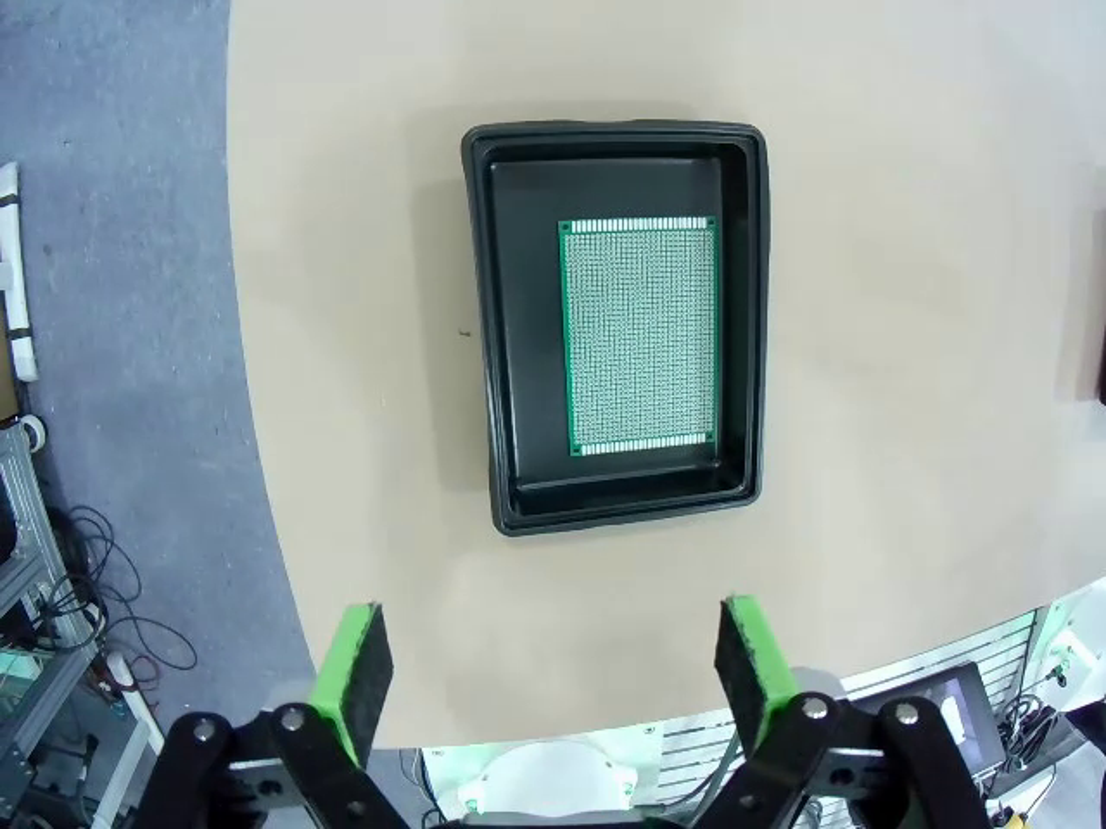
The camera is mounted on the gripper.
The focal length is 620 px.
the perforated board camera depth (mm): 306
